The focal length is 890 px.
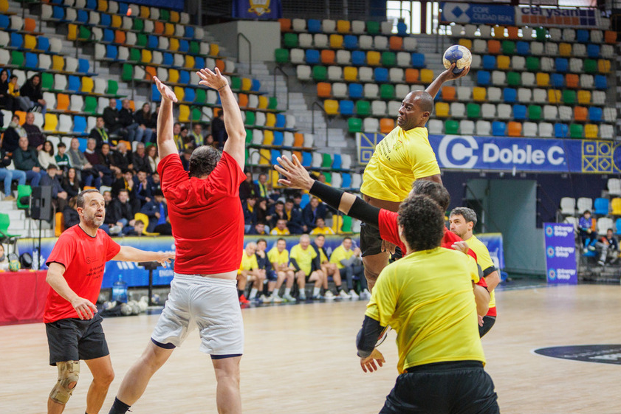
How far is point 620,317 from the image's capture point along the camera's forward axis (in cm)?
1461

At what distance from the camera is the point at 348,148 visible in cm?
2547

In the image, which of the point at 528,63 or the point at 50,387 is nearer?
the point at 50,387

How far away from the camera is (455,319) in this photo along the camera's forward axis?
12.2ft

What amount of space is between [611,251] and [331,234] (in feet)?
29.1

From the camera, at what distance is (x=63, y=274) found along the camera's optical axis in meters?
5.69

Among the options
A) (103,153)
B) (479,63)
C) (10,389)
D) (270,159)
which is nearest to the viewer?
(10,389)

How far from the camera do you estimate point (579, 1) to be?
34.7m

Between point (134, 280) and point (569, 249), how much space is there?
12136 mm

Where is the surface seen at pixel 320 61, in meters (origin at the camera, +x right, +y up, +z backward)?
(0.31, 4.32, -26.51)

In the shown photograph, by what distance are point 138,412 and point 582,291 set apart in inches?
595

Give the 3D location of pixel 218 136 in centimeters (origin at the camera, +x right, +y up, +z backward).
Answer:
(-217, 167, -2113)

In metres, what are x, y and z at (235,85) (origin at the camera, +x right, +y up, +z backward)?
(-2.06, 3.33, -24.31)

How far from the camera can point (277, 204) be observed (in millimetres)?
19552

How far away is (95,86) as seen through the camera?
2171cm

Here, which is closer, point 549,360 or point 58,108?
point 549,360

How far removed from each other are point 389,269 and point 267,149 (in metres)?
19.8

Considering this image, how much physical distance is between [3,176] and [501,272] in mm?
12494

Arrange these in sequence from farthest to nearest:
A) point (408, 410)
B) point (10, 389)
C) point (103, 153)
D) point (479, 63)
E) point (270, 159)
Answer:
point (479, 63) > point (270, 159) > point (103, 153) > point (10, 389) > point (408, 410)

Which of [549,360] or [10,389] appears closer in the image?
[10,389]

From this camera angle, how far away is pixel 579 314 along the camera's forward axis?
49.9 feet

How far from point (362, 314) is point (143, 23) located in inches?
505

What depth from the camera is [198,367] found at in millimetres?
9449
